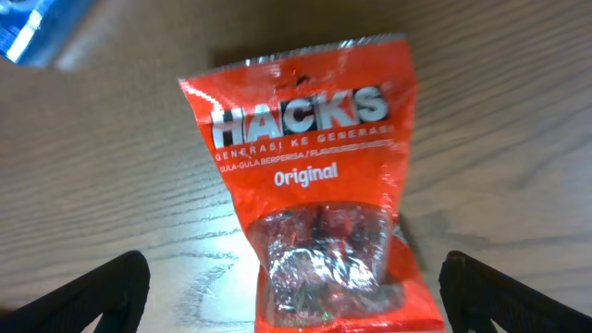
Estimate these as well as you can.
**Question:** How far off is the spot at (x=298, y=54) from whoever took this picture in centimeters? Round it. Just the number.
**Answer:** 14

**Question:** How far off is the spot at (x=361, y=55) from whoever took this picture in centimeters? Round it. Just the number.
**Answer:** 15

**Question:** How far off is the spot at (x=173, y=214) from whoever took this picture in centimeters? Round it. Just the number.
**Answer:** 19

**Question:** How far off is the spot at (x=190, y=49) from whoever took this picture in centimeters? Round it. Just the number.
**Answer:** 16

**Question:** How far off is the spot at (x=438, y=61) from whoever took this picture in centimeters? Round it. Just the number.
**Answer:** 16

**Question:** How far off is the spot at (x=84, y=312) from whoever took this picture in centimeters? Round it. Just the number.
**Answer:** 6

